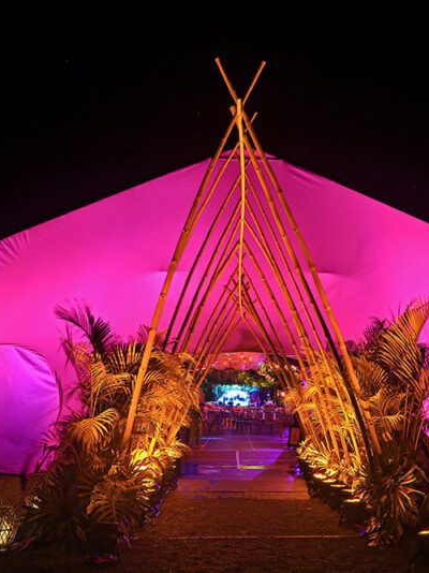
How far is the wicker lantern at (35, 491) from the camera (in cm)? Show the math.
Edge pixels: (39, 473), (30, 508)
Physical span ≈ 33.1 cm
Apparent span = sqrt((39 - 30)^2 + (508 - 473)^2) = 36 px
Focal length ≈ 450 px
Depth = focal length * physical span / apparent span = 450 * 33.1 / 36 = 413.8 cm
